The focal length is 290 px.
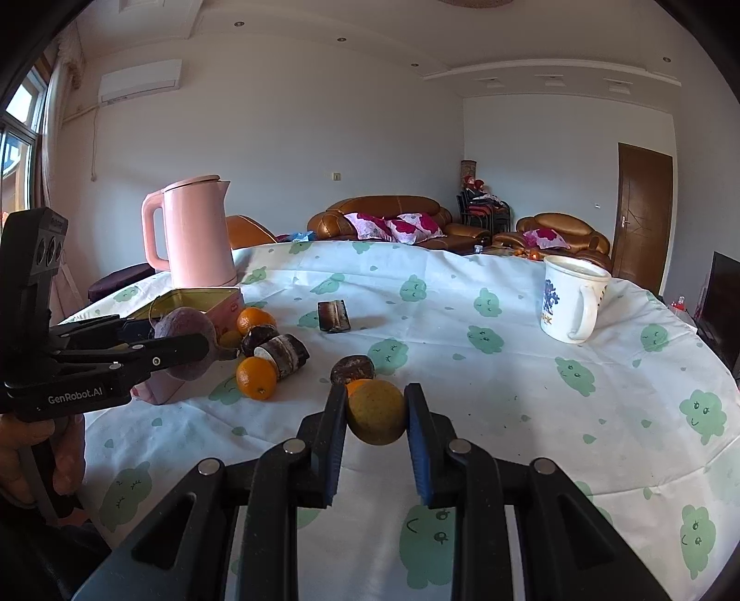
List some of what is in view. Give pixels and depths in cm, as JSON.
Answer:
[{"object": "small yellow-brown round fruit", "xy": [377, 415], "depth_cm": 10.1}, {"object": "purple fruit", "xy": [185, 318], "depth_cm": 15.8}]

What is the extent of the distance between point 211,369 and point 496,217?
13.608ft

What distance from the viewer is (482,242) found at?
330.1cm

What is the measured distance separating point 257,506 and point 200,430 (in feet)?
0.609

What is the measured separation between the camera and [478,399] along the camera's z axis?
22.6cm

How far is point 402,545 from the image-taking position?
11.8 centimetres

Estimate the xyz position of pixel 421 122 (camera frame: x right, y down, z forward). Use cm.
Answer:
(67.7, -279.2, 331.2)

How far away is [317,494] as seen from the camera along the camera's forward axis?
0.199 feet

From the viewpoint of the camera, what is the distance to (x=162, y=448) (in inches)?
6.39

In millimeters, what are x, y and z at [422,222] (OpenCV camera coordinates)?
(551, -1082, 3047)

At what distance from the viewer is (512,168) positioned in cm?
353.8

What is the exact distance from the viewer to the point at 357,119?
2.727m

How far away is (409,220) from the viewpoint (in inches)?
117.20

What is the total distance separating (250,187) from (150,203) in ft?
7.443

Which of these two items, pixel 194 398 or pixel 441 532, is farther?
pixel 194 398

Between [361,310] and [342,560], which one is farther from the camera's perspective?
[361,310]

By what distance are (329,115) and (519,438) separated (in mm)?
3327

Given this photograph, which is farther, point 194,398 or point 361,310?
point 361,310
